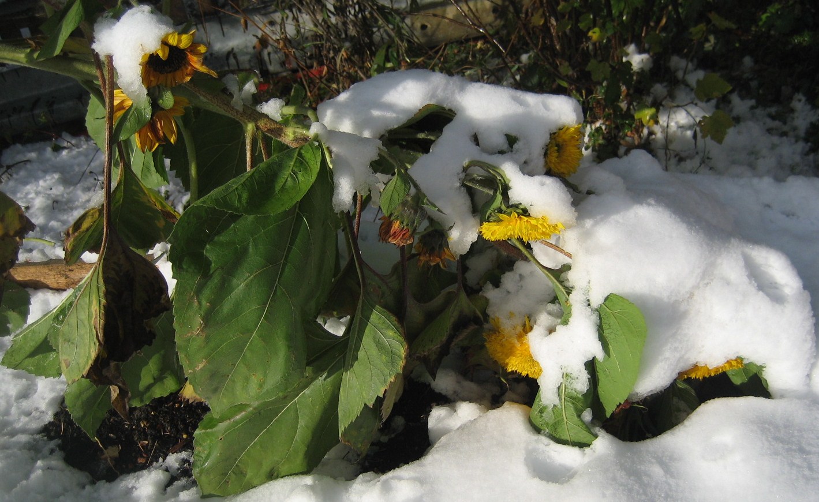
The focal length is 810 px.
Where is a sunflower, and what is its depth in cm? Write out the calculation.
Pixel: (519, 228)
Edge pixels: (481, 228), (563, 227)
Span in pixels = √((563 - 481)² + (228 - 227)²) = 82 px
True span ≈ 8.3 cm
Depth = focal length · true span / span in pixels = 810 · 8.3 / 82 = 82.0 cm
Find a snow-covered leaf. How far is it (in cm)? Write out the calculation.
Pixel: (250, 293)
Edge pixels: (210, 406), (291, 177)
Span in pixels = √((291 - 210)² + (406 - 177)²) = 243 px
True span ≈ 24.6 cm
Depth = focal length · true span / span in pixels = 810 · 24.6 / 243 = 82.0 cm
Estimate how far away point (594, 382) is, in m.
0.910
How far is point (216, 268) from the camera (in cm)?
79.9
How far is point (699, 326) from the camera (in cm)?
91.2
